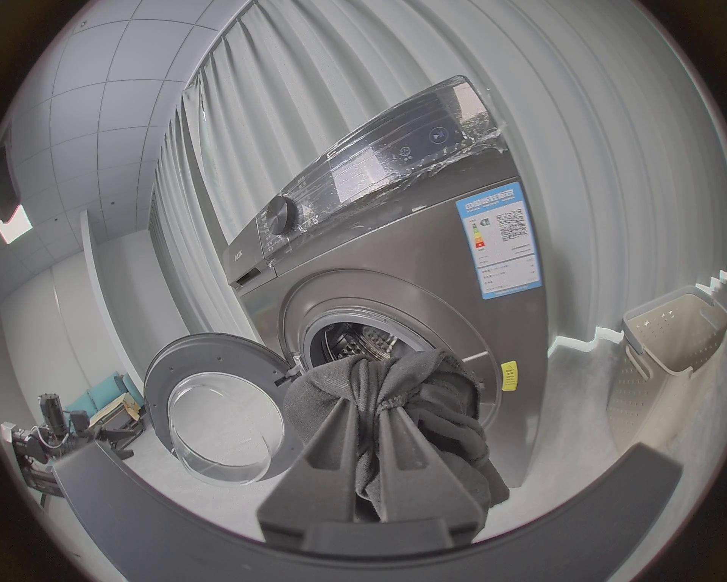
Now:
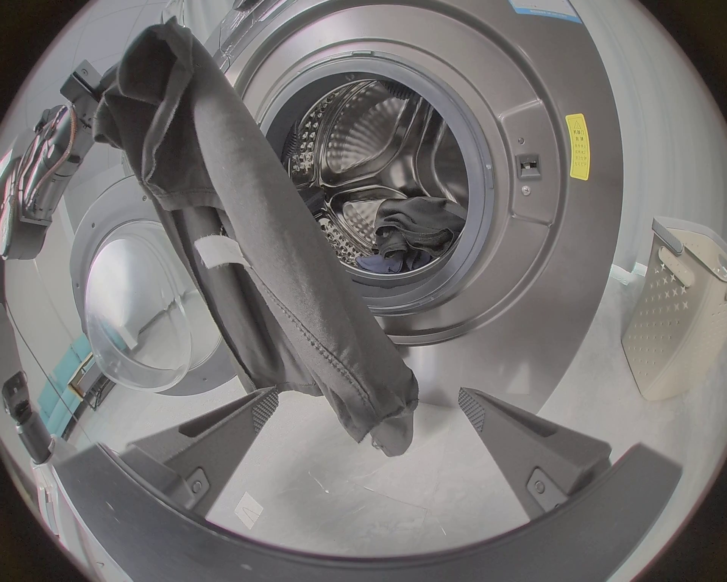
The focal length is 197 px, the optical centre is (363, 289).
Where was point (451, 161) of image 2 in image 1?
hidden
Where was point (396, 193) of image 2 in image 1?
hidden
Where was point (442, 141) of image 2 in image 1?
hidden
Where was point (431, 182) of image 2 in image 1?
hidden
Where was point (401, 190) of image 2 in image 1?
hidden
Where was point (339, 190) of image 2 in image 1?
hidden
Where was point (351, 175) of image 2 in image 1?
hidden
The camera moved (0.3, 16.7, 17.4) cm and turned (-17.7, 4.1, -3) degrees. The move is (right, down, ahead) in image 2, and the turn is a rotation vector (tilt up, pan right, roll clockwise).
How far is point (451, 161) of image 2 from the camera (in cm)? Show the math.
In image 1: hidden, so can't triangulate
Depth by eye ~ 35.4 cm
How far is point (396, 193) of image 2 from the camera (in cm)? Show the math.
In image 1: hidden, so can't triangulate
Depth by eye ~ 45.1 cm
